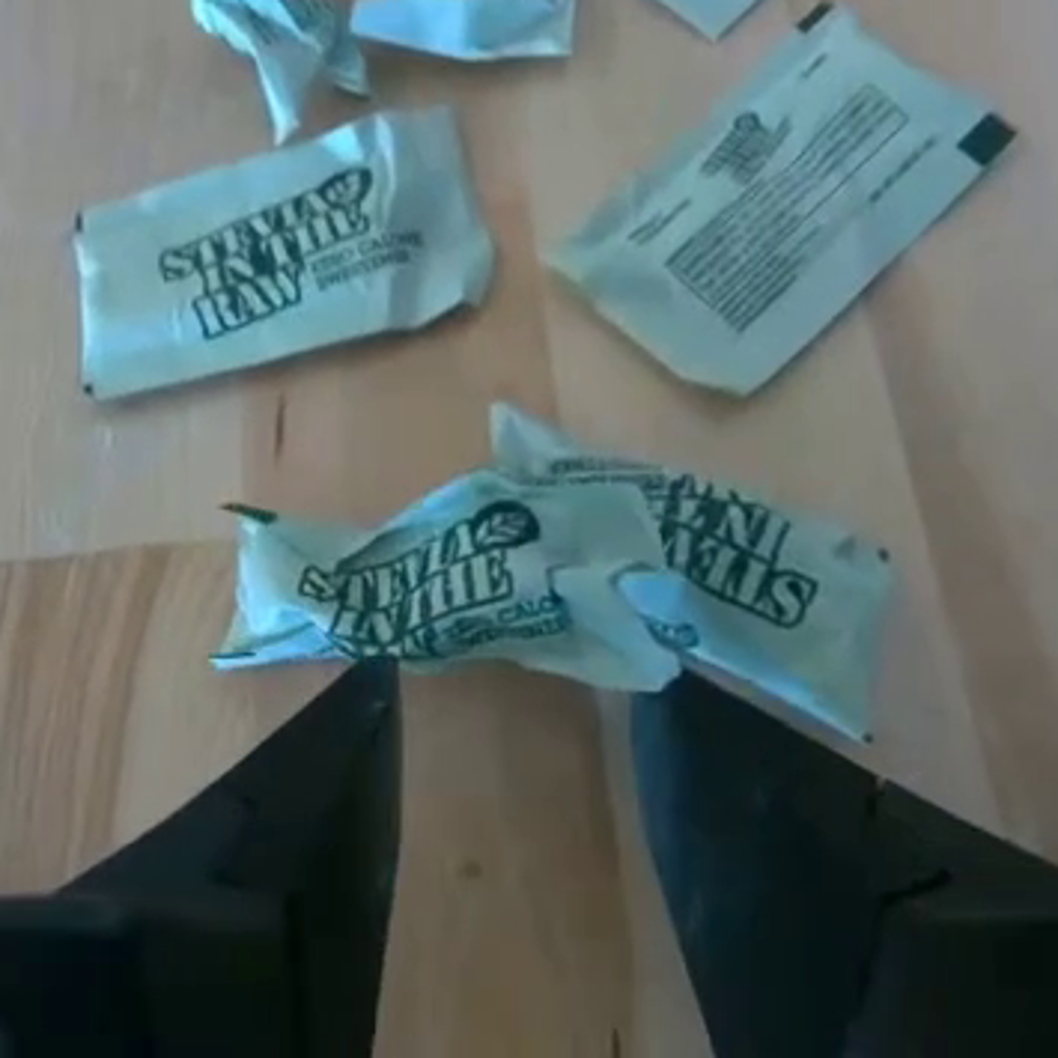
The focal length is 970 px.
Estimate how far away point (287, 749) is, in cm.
8.0
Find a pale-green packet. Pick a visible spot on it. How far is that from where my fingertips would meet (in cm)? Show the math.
Where the fingertips would meet: at (521, 699), depth ~ 11.0 cm
Pale-green packet: at (478, 579), depth ~ 10.2 cm
Ahead = object depth - fingertip depth = 10.2 - 11.0 = -0.8 cm
Right of the fingertips ~ -0.5 cm
Down from the fingertips ~ -1.4 cm
Distance = sqrt(ahead**2 + right**2 + down**2) = sqrt((-0.8)**2 + (-0.5)**2 + (-1.4)**2) = 1.7 cm
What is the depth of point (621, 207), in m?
0.138
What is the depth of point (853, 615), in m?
0.112
